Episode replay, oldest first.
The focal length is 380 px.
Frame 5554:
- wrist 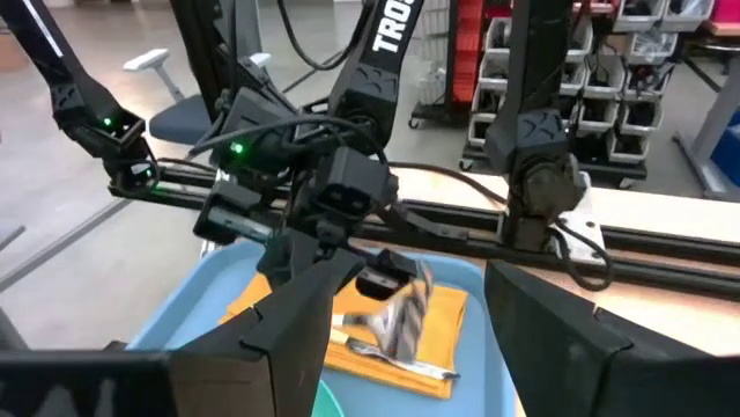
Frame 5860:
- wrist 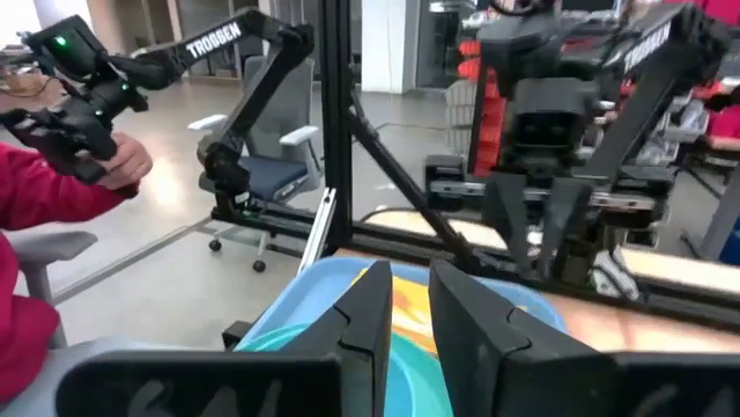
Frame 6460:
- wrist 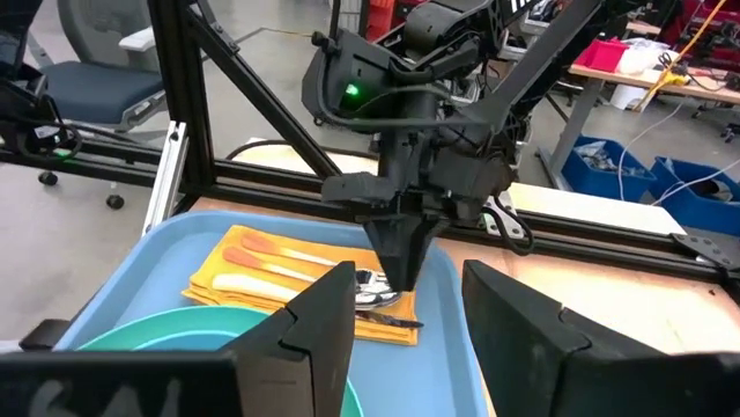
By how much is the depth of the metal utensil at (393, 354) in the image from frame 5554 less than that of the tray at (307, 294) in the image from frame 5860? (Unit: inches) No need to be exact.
7 in
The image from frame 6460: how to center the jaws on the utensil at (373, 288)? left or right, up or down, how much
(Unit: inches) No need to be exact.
left: 0 in and down: 6 in
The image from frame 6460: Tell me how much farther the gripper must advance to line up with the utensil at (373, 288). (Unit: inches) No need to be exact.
10 in
